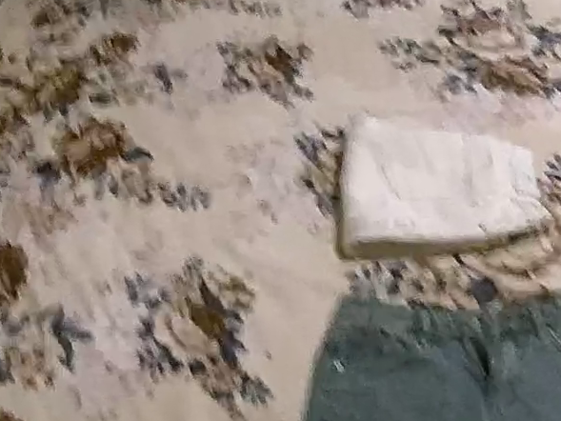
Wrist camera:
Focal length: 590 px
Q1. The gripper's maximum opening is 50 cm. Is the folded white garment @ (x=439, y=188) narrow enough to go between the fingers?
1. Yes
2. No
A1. 1.

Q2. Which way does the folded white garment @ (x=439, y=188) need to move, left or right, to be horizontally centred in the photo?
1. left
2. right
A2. 1.

